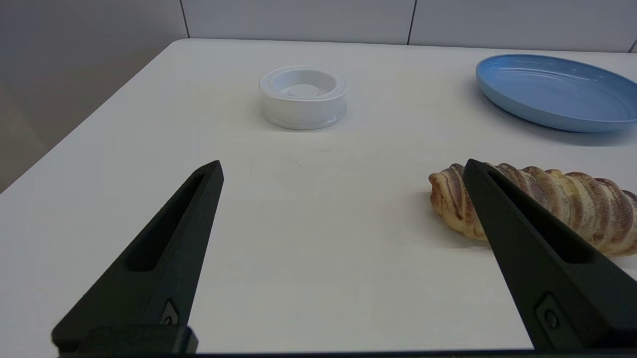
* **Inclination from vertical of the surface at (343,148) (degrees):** 90
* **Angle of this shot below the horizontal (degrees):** 41
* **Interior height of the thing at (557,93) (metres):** 0.024
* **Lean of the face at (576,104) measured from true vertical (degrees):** 88
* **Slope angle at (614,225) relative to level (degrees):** 58
